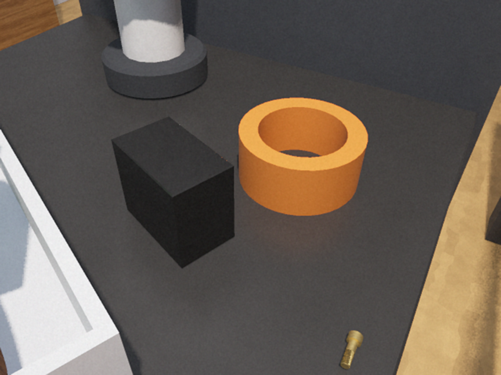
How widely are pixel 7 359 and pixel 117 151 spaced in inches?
5.87

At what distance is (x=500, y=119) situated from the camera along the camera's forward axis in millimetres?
1754

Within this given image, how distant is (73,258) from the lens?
234 mm

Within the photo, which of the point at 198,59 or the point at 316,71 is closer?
the point at 198,59

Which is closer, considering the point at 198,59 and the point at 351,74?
the point at 198,59

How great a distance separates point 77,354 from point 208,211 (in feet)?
0.446

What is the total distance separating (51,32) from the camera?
0.642 meters

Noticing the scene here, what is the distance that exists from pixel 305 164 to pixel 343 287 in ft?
0.312

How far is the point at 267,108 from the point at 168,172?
0.143m

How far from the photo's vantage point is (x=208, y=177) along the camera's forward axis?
291mm

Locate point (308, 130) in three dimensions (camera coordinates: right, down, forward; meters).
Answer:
(0.055, -0.054, 0.419)

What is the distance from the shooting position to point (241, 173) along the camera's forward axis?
0.386 m

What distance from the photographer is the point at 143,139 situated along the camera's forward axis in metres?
0.322

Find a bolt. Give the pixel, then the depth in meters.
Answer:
[351, 348], 0.271 meters

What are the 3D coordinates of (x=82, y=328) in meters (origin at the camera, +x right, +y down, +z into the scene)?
(-0.107, 0.090, 0.283)

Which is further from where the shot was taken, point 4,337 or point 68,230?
point 68,230

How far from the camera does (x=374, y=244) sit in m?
0.345

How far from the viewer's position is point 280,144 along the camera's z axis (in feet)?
1.408
